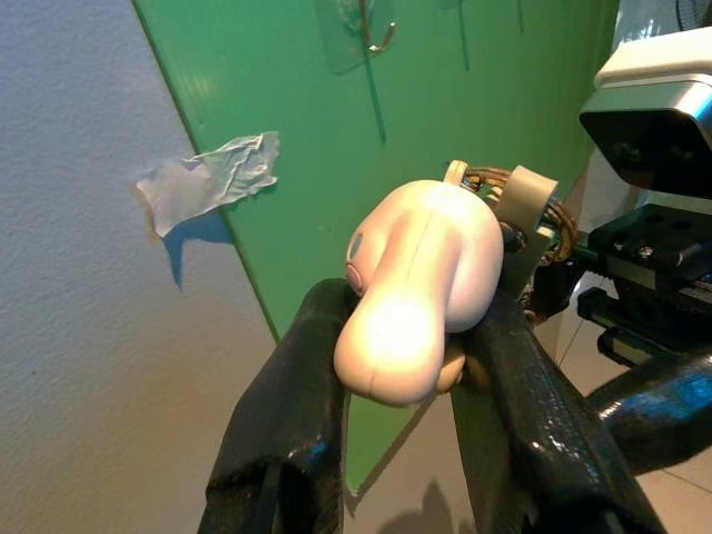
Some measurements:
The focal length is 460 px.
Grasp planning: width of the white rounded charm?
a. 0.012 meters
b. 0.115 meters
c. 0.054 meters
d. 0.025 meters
d
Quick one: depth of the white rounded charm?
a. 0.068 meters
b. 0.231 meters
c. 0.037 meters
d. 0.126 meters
a
